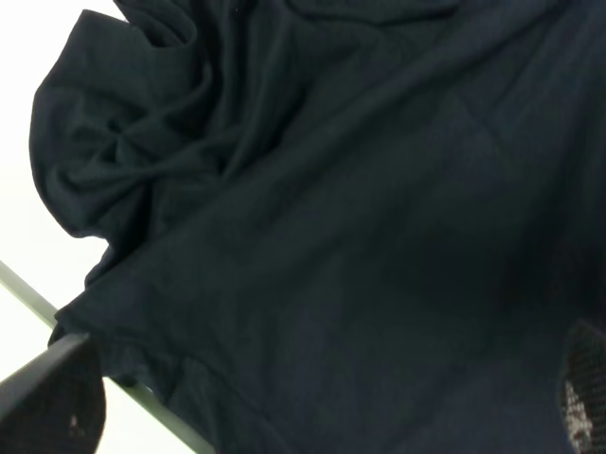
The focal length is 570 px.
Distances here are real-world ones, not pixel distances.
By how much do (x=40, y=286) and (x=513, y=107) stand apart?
299 millimetres

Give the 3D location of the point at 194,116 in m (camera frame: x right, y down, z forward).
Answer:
(-0.063, -0.063, 0.340)

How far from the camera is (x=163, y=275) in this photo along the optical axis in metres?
0.32

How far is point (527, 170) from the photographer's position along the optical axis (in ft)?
1.11

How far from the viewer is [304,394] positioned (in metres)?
0.33

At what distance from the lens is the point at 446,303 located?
1.101ft

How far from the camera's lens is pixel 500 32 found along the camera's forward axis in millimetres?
331

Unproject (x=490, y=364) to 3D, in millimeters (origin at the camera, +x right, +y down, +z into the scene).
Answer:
(108, 81, 333)

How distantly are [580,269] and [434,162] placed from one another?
10.5cm

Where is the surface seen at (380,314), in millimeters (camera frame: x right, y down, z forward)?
(45, 53, 335)

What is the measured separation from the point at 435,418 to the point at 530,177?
150mm

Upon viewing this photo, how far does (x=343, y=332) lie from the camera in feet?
1.10

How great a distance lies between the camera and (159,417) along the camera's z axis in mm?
334

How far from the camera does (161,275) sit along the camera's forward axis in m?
0.32

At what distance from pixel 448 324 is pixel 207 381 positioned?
143 mm

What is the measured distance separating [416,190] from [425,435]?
0.14 meters

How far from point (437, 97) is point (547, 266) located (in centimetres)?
11.7

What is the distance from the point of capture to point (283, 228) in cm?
33.2
